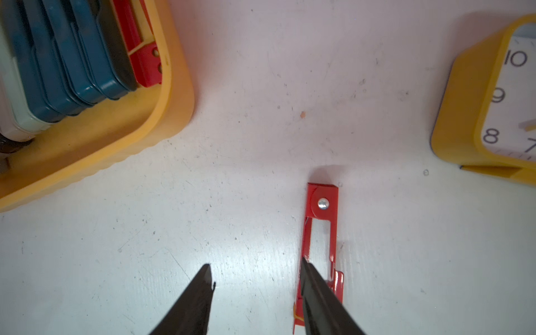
> From the camera's point of view, which way should the gripper move to get away from the red pruning pliers at <320, 232>, right or left?
left
> Trimming one side off the image so that the storage box at <177, 95> stays in, which side goes, the right or left?
right
> Which thirds line would the storage box at <177, 95> have to cross the centre of the frame to reach: right or left?
right
